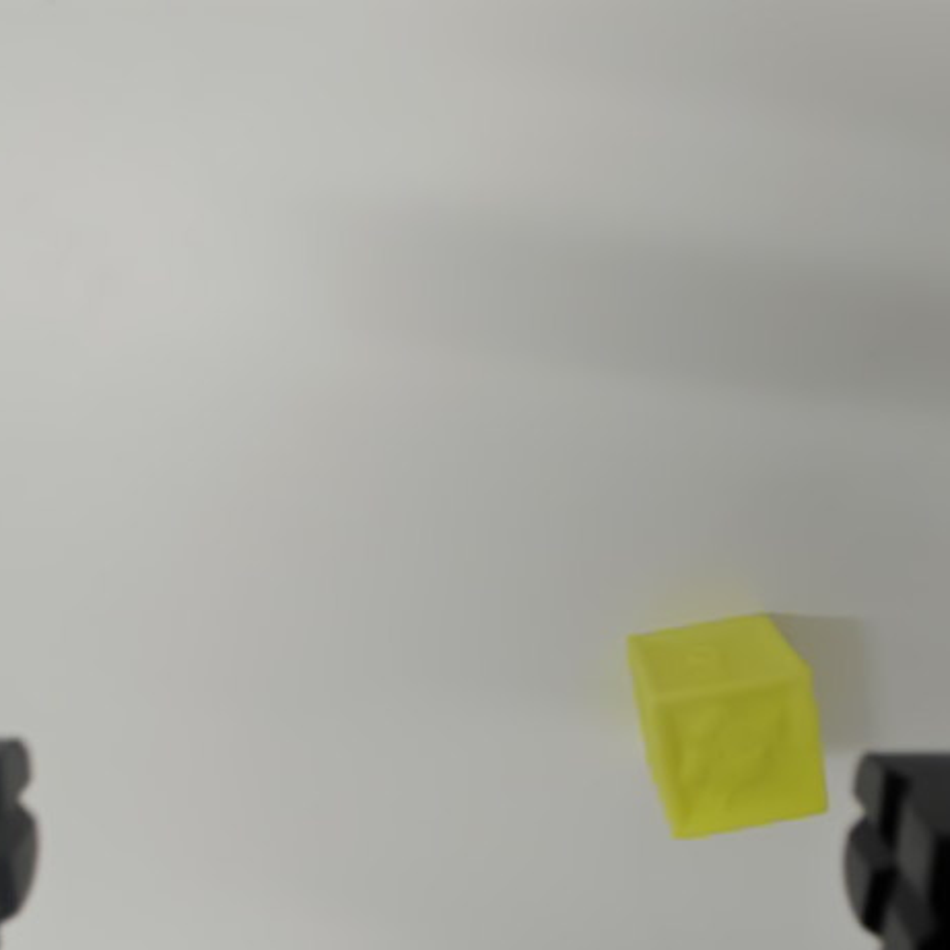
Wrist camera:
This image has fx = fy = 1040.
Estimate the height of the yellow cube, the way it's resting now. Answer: Roughly 5.4 centimetres.
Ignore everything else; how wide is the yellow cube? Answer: Roughly 5.6 centimetres.
